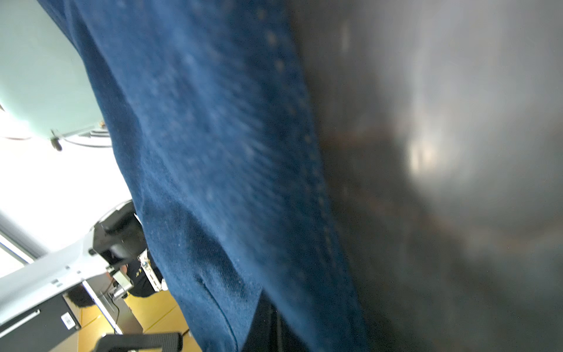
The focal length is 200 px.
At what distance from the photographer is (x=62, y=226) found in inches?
23.82

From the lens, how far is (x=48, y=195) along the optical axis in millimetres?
560

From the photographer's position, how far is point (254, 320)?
0.221ft

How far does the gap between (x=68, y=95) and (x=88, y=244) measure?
26.6cm

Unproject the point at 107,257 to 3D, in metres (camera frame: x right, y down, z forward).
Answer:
(-0.301, 0.136, 0.351)

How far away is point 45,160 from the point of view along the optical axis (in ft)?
1.738

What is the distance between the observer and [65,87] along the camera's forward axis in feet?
1.207

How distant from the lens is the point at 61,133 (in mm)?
385

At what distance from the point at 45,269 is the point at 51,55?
1.139 feet

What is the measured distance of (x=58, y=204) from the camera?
0.581 m

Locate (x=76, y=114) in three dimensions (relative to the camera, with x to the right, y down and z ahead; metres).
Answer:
(-0.393, -0.112, 0.387)

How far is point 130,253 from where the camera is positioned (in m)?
0.375

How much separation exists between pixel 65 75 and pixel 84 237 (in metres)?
0.281

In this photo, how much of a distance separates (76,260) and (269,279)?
427mm

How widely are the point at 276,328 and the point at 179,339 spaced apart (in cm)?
14.6

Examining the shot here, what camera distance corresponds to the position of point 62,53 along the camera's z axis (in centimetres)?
36.3

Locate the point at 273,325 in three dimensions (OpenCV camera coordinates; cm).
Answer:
(-0.1, 4.6, 6.5)
